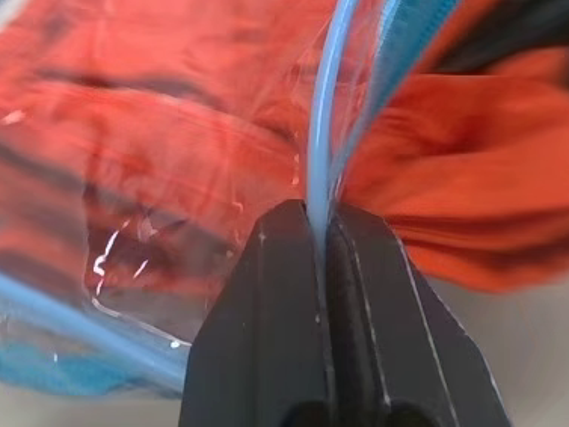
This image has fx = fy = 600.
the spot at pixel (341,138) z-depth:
0.09 meters.
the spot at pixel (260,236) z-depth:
0.08 meters.
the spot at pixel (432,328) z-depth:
0.07 meters.
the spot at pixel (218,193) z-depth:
0.13 meters.
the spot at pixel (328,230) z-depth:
0.08 meters.
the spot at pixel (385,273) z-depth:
0.07 meters.
